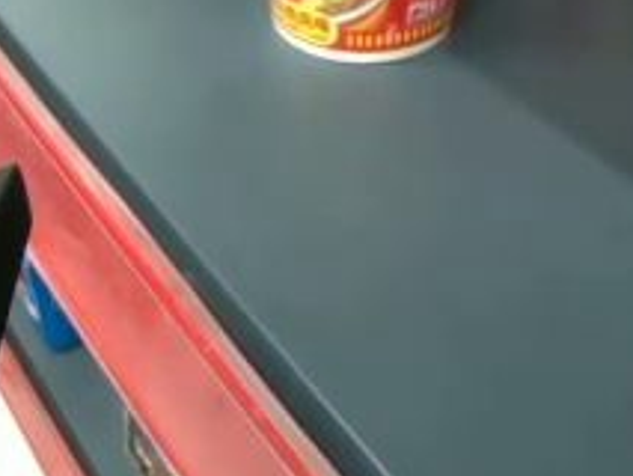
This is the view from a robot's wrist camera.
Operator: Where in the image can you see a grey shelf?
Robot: (583, 293)
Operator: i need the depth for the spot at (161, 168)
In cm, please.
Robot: 34.0 cm.
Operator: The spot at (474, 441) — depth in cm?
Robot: 26.1 cm.
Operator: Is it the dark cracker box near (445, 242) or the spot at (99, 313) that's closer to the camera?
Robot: I can't spot any dark cracker box.
